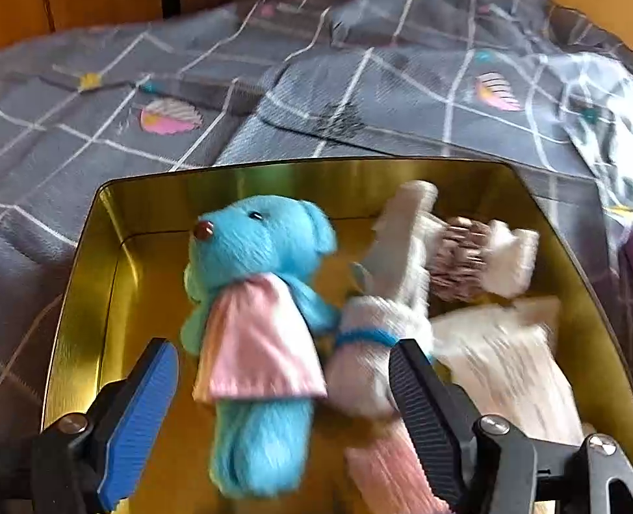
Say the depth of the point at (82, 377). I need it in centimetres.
17.0 centimetres
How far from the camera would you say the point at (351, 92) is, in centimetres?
37.0 centimetres
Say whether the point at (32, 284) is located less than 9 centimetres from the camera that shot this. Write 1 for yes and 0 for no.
0
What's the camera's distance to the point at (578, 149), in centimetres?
35.8 centimetres
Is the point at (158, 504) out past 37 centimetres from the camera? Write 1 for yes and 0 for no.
0
